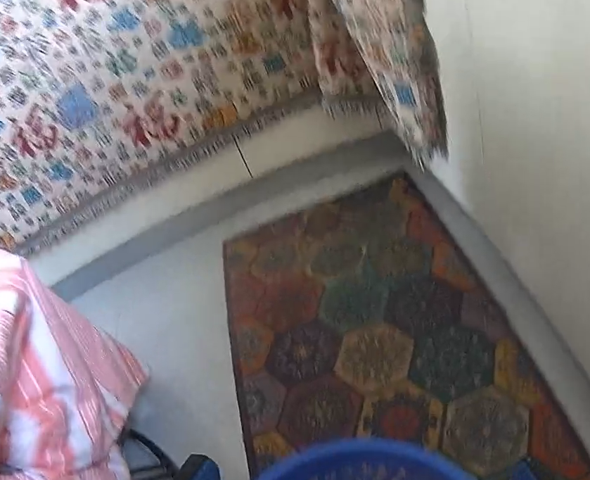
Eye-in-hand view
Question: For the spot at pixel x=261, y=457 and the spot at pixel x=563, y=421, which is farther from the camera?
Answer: the spot at pixel x=261, y=457

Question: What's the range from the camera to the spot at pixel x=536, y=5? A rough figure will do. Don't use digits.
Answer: thirty-one centimetres

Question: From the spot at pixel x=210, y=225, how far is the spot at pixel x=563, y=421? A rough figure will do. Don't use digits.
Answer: ninety-one centimetres

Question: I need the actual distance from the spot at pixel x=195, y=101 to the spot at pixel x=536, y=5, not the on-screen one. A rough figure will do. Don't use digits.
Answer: seventy-one centimetres

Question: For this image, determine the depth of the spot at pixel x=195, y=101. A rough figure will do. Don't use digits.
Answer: eighty-nine centimetres

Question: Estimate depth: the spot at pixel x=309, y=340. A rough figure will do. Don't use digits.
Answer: seventy-five centimetres

